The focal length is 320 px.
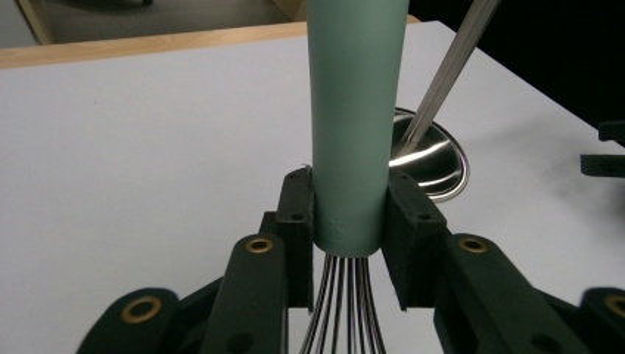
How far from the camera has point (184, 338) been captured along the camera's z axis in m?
0.062

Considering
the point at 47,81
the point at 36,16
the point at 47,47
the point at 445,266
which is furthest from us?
the point at 36,16

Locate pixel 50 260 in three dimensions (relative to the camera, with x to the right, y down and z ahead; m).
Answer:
(-0.183, 0.058, 0.222)

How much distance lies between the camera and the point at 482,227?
310mm

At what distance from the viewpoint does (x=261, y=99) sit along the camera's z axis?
37.5cm

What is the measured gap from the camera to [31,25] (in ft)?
3.771

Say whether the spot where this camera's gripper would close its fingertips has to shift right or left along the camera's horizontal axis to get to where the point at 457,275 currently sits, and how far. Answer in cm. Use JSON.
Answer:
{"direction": "right", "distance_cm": 2.0}

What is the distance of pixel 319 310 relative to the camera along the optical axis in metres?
0.093

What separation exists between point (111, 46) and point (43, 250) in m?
0.302

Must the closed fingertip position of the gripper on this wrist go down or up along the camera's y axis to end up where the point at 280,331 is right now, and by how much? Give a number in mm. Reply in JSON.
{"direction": "down", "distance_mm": 16}

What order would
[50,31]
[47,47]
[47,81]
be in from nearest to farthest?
[47,81] < [47,47] < [50,31]

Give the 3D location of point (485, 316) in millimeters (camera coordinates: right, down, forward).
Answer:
(29, 23, 53)

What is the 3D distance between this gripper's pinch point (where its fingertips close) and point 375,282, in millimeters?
167

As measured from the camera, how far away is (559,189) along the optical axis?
1.204 feet

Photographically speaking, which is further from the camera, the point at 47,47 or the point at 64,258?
the point at 47,47

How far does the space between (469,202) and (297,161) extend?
183 millimetres

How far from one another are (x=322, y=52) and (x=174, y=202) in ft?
0.762

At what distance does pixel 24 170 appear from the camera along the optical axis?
0.262 metres

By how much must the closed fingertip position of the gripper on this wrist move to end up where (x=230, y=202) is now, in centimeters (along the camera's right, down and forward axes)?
(-8.1, 1.5, 16.5)

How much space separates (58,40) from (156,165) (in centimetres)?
157.2

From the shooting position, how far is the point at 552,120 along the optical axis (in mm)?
461

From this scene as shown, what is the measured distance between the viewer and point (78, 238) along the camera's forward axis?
0.235 metres

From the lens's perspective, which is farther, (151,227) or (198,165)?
(198,165)

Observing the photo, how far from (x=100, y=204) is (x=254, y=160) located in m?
0.133

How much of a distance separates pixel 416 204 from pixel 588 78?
1305 millimetres

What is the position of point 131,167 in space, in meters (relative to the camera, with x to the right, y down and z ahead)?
(-0.161, -0.009, 0.283)

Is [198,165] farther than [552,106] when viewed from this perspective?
No
